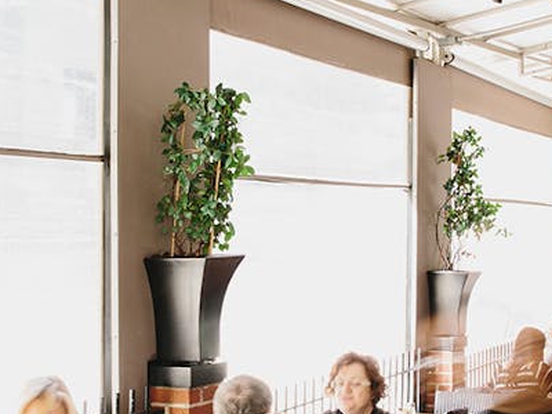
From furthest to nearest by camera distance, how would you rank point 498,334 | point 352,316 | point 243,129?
point 498,334
point 352,316
point 243,129

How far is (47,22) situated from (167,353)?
155 centimetres

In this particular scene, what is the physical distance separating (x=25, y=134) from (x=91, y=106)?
1.32ft

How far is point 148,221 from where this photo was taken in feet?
17.3

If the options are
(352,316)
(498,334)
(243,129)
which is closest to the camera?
(243,129)

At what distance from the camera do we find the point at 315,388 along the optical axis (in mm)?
6585

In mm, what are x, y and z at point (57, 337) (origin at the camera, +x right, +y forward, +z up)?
(-916, 4919, -553)

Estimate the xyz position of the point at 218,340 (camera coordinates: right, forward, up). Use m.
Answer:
(-0.27, 5.42, -0.63)

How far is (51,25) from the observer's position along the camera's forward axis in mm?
4908

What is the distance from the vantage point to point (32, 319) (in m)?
4.80

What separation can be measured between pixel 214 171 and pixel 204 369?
0.91 m

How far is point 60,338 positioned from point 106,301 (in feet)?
0.97

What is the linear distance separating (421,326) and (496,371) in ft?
4.67

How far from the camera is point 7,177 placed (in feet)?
15.5

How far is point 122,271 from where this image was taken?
16.8ft

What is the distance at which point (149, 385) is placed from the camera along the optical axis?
17.5ft

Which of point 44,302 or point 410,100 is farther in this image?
point 410,100

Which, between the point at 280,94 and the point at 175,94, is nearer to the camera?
the point at 175,94

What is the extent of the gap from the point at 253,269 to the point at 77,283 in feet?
4.55

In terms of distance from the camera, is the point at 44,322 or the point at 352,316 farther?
the point at 352,316

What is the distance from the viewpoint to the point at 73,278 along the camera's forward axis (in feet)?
16.4

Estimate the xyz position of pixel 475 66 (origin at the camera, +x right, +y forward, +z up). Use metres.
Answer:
(1.56, 8.97, 1.10)

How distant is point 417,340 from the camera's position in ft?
26.3
